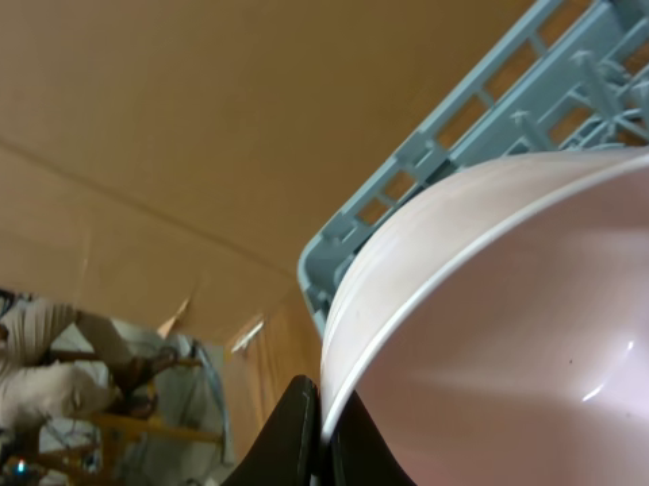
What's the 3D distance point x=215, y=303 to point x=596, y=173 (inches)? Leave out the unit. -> 19.8
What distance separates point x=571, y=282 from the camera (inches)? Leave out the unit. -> 5.0
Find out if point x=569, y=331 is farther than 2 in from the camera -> Yep
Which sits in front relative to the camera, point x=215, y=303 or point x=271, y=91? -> point x=271, y=91
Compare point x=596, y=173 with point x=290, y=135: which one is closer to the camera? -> point x=596, y=173
